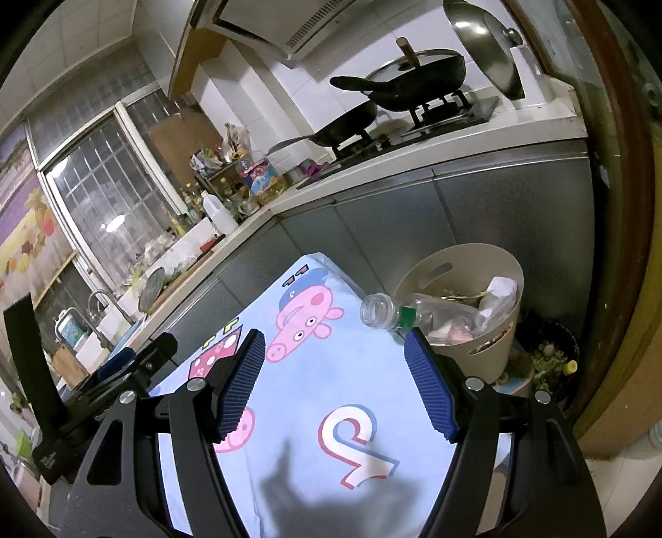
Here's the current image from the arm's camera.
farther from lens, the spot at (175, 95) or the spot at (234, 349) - The spot at (175, 95).
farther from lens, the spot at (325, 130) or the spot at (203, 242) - The spot at (203, 242).
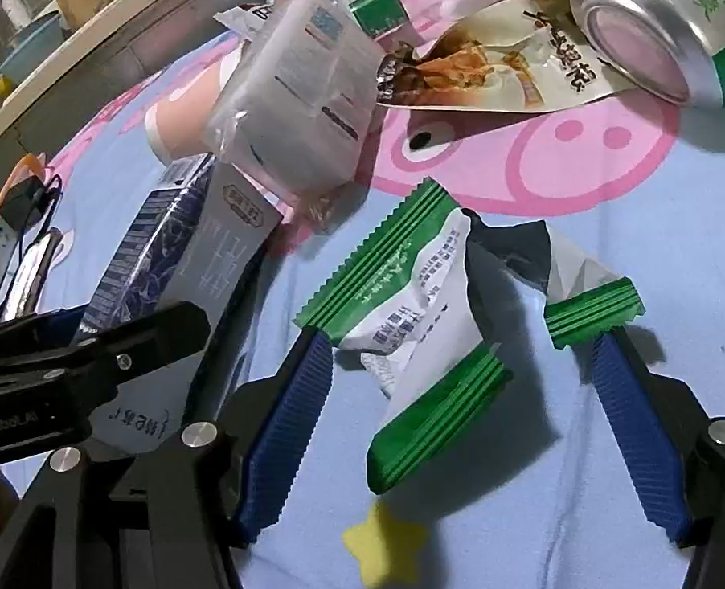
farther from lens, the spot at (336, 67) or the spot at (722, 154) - The spot at (336, 67).
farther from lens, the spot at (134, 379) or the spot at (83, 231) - The spot at (83, 231).
